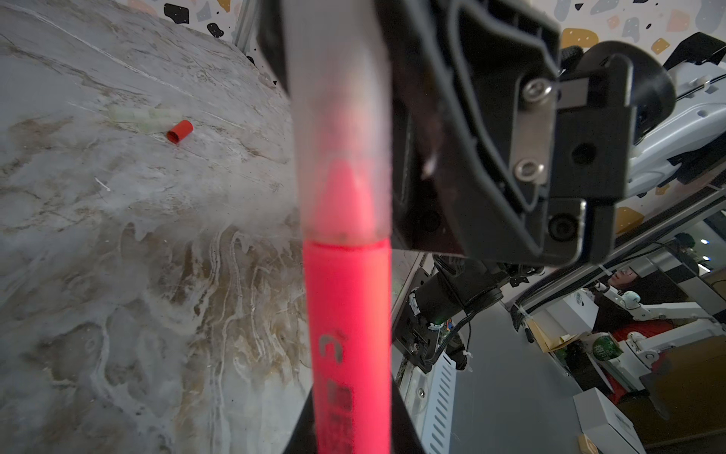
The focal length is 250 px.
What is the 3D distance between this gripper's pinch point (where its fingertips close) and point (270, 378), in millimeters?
168

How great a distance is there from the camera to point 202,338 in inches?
8.48

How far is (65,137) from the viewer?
25.1cm

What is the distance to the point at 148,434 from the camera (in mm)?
164

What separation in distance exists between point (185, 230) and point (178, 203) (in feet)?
0.119

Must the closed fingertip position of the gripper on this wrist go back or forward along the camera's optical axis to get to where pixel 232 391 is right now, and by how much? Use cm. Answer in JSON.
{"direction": "forward", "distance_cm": 11.1}

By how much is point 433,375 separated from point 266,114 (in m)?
0.548

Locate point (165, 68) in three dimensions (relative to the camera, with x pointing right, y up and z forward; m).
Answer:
(-0.323, 0.265, 0.427)

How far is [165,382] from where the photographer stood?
184 mm

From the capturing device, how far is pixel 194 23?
0.617 meters

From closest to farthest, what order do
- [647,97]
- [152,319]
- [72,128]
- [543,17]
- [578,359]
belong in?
[543,17] → [647,97] → [152,319] → [72,128] → [578,359]

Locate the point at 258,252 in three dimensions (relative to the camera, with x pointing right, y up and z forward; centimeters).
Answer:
(-12.0, -1.6, 30.5)

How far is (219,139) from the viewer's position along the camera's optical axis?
393mm

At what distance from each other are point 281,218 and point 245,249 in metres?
0.082

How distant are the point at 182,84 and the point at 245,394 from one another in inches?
18.32

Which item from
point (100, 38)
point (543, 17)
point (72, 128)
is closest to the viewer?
point (543, 17)

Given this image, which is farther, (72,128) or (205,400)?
(72,128)

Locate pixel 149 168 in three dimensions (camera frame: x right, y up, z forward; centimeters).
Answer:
(-23.5, 7.4, 28.7)

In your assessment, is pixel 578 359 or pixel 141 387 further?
pixel 578 359

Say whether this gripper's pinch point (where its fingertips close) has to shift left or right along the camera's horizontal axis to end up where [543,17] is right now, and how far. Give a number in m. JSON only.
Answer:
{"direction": "right", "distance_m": 0.050}

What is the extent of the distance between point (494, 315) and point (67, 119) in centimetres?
76.3

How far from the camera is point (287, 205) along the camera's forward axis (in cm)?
39.5

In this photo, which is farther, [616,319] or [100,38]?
[616,319]

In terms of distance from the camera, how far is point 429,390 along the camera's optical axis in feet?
1.086

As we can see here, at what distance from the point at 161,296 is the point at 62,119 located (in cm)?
21.4

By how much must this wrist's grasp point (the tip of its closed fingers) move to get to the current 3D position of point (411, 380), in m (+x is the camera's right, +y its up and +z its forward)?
(0.068, -0.117, 0.230)

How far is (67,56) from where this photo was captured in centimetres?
31.7
